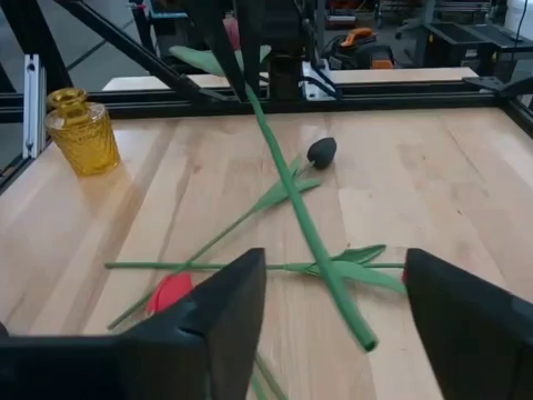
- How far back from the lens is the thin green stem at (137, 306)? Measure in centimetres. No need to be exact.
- 31 centimetres.
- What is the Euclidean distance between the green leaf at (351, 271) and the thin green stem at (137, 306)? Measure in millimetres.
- 193 millimetres.
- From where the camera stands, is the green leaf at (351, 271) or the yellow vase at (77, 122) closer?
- The green leaf.
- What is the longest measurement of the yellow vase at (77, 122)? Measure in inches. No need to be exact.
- 4 inches.
